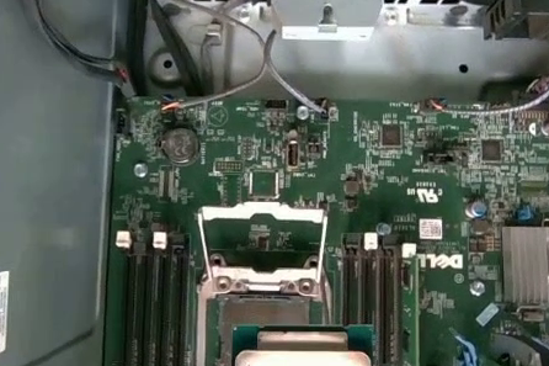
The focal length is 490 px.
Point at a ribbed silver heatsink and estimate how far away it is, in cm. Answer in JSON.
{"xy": [547, 265], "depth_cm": 26.5}
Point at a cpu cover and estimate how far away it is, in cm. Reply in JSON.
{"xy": [260, 274], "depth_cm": 27.2}
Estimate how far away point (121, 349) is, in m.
0.28
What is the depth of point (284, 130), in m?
0.29
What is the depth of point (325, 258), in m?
0.28
